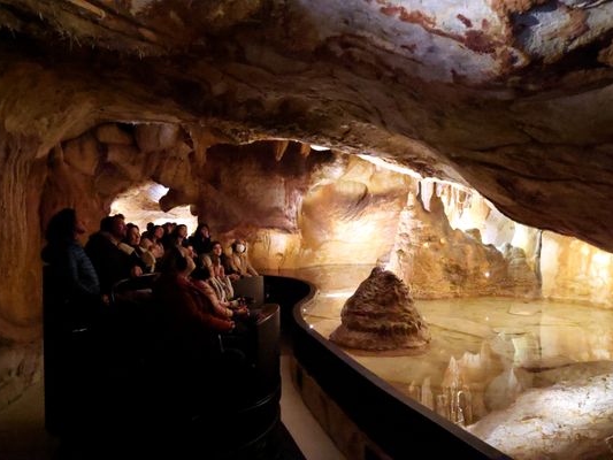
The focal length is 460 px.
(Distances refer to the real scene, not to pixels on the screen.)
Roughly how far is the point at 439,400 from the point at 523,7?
3.99m

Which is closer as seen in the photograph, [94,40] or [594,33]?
[594,33]

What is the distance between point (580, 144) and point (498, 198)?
5.23 ft

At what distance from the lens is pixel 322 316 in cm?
896

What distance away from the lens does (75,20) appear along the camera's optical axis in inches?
123

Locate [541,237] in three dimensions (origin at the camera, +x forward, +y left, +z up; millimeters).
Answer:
(10810, -5632, -181)

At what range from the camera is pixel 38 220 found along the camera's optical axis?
20.7ft

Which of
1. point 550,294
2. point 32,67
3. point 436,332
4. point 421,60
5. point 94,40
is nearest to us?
point 421,60

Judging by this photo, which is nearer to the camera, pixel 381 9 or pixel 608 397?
pixel 381 9

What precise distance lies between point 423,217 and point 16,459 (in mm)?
9576

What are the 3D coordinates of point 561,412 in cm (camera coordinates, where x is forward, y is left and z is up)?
(449, -255, -182)

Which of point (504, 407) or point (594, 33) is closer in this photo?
point (594, 33)

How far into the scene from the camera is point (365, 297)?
707cm

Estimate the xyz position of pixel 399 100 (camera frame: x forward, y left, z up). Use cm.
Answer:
(351, -72, 100)

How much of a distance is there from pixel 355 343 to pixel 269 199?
6605 millimetres

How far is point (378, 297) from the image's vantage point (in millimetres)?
7012

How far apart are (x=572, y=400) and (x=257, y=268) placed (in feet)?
33.0

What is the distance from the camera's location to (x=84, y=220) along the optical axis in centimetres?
764

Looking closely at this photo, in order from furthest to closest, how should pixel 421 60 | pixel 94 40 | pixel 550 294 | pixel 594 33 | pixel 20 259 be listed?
pixel 550 294, pixel 20 259, pixel 94 40, pixel 421 60, pixel 594 33

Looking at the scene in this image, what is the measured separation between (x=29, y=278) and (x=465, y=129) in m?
5.20

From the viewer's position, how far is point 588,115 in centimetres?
265

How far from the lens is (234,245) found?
7.05 meters

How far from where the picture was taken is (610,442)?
3.79 m
